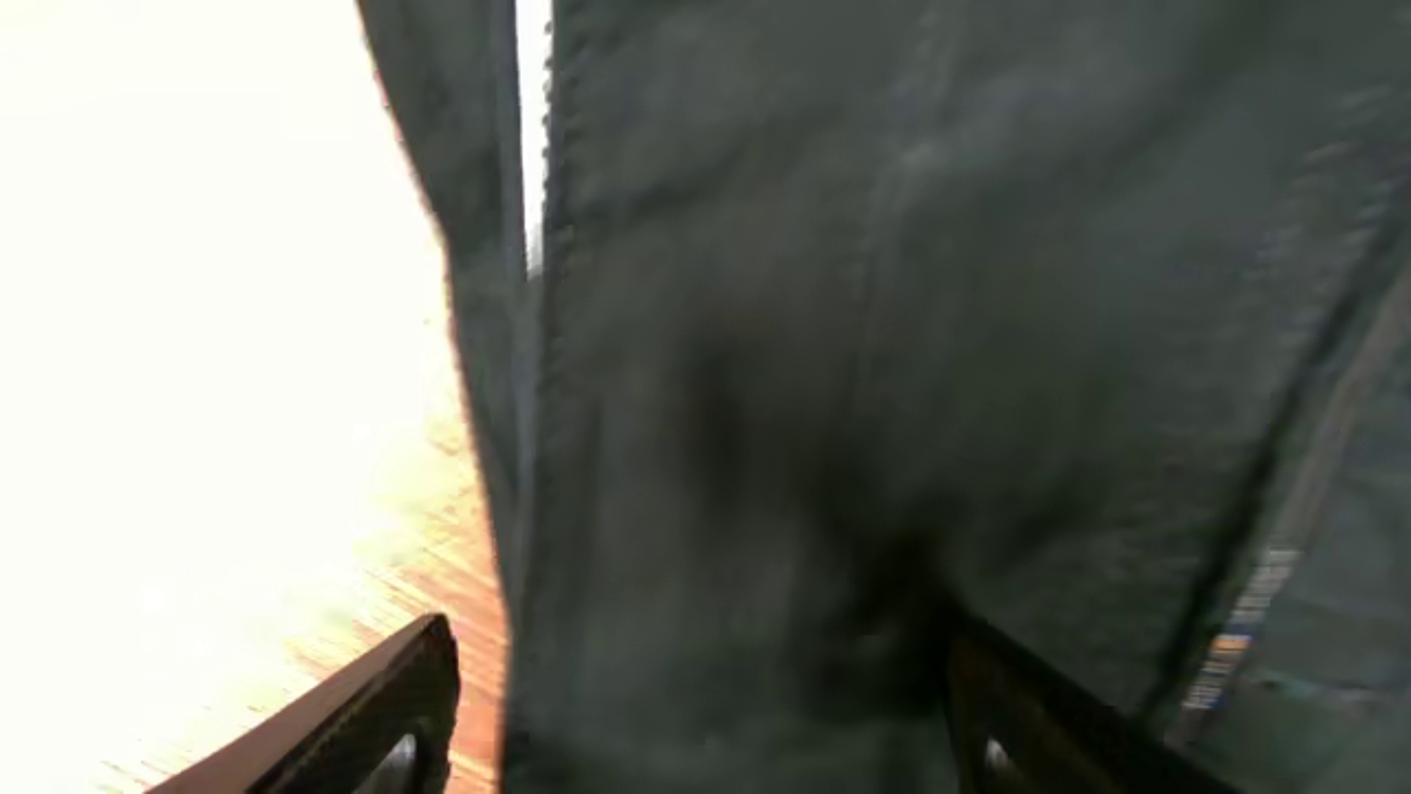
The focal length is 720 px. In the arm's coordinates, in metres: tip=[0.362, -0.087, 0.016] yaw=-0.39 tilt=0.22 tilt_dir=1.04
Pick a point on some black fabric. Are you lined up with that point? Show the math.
Black fabric: pixel (973, 241)
Where the gripper would land: (697, 576)
Offset right in the picture: about 0.039 m
Offset up in the picture: about 0.054 m
Picture right, in the arm's axes = (cos(yaw), sin(yaw)) = (cos(-0.39), sin(-0.39)) = (0.925, -0.380)
Picture up, in the arm's axes = (-sin(yaw), cos(yaw)) = (0.380, 0.925)
Move = offset right * picture right + offset up * picture up = 0.039 * (0.925, -0.380) + 0.054 * (0.380, 0.925) = (0.057, 0.035) m
New position = tip + move = (0.362, -0.087) + (0.057, 0.035) = (0.419, -0.052) m
Length of the move = sqrt(0.057^2 + 0.035^2) = 0.067 m
Lined up (within 0.02 m)? 0.067 >= 0.02, so no
